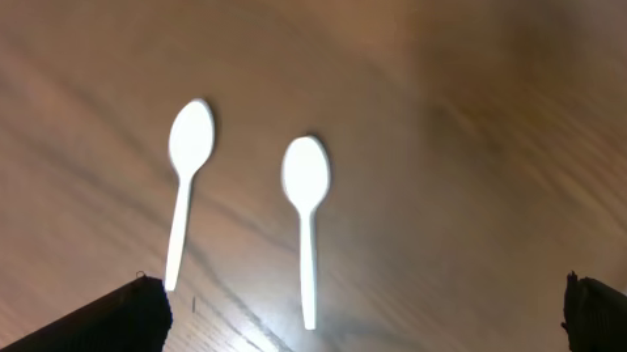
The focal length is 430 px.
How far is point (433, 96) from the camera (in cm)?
39.9
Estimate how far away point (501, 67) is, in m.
0.402
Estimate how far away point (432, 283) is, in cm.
37.4
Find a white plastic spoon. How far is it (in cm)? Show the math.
Pixel: (304, 162)
Opposite edges: (306, 136), (306, 329)
Apparent size = 329 - 136 = 193 px
Actual size ~ 17.0 cm
Distance = focal length * actual size / apparent size = 430 * 17.0 / 193 = 37.9 cm
